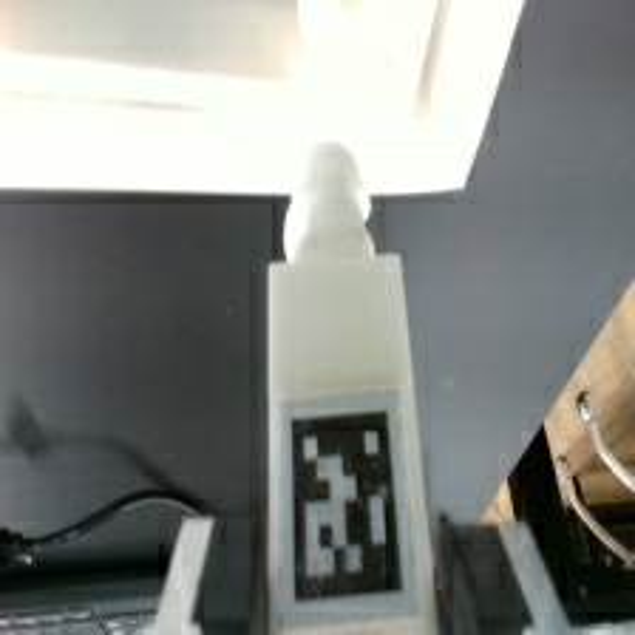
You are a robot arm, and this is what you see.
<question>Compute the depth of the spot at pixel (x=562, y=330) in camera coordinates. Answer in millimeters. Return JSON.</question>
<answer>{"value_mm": 293}</answer>
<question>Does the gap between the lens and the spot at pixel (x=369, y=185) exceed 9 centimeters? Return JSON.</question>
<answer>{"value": true}</answer>
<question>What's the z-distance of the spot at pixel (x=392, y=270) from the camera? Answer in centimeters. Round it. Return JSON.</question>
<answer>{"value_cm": 9}</answer>
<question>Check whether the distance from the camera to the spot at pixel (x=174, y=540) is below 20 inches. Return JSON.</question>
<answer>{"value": true}</answer>
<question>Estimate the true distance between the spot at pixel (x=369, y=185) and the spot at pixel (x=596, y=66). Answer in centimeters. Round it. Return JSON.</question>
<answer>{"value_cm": 11}</answer>
